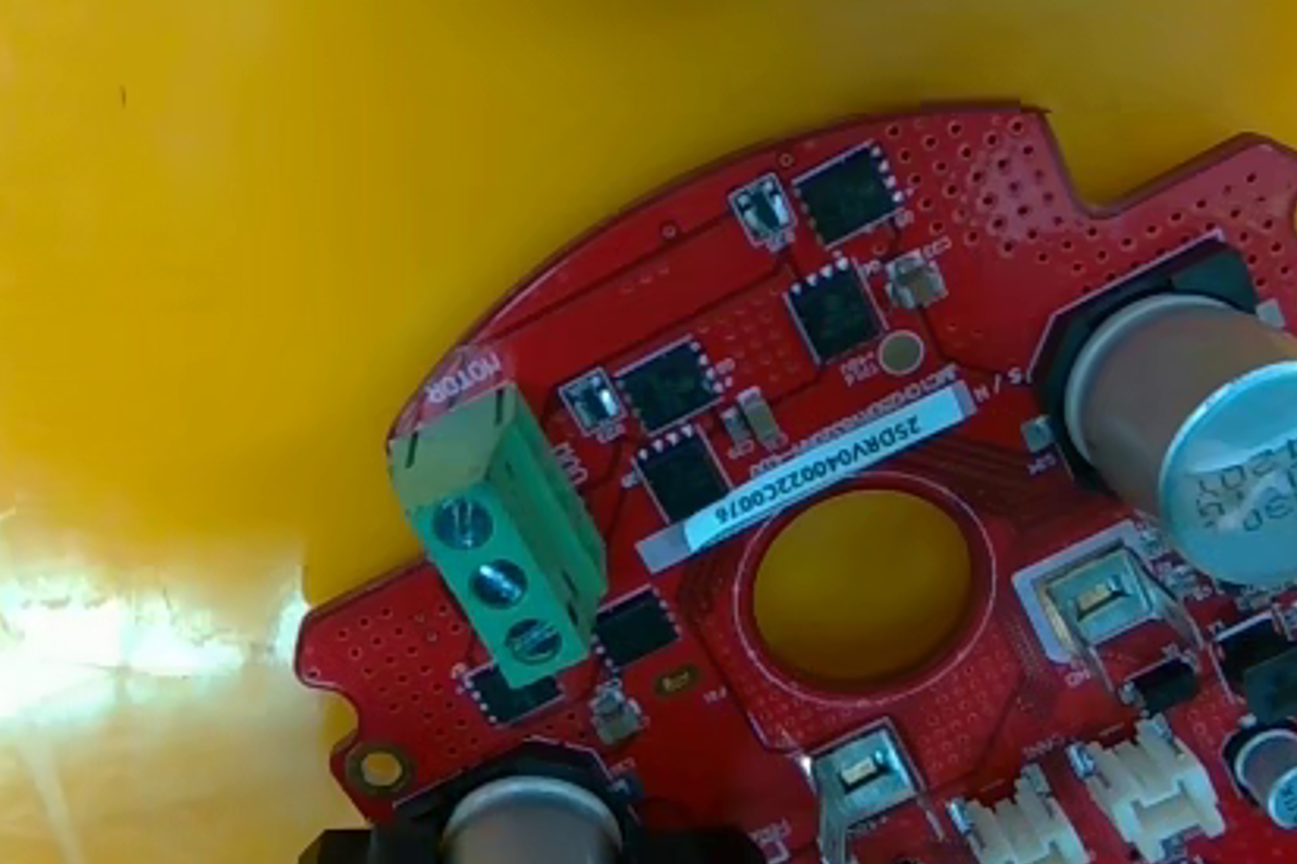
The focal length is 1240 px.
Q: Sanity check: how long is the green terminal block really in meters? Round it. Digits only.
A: 0.02
